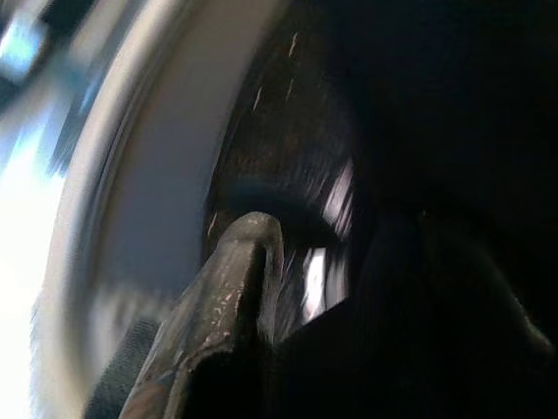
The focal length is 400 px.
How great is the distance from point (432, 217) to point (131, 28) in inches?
5.84

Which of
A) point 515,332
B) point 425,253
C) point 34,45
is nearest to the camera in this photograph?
point 515,332

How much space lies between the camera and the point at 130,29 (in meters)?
0.17

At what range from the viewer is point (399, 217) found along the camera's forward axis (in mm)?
99

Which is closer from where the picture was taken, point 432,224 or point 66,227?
point 432,224

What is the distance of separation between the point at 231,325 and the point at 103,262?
134 mm

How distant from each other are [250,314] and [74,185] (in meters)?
0.13

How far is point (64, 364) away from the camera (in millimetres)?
144

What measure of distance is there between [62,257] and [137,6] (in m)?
0.11

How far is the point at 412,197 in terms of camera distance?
0.10 m

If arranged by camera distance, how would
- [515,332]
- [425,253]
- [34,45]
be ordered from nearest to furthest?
[515,332] → [425,253] → [34,45]

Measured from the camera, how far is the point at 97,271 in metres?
0.17

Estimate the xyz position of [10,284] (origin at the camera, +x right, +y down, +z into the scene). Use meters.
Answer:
(-0.111, 0.031, 0.168)

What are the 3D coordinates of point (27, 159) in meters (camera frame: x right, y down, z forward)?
(-0.111, -0.022, 0.178)

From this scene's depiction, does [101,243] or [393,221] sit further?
[101,243]

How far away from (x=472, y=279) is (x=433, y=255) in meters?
0.01

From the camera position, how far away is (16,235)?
0.17 meters

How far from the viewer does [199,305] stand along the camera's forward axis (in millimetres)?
65

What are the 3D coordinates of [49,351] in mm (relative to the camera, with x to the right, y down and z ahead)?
(-82, 51, 145)

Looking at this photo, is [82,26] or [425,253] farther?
[82,26]

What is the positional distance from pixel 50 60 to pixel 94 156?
0.04 m

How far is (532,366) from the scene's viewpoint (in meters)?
0.06

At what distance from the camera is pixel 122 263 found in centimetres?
18.1
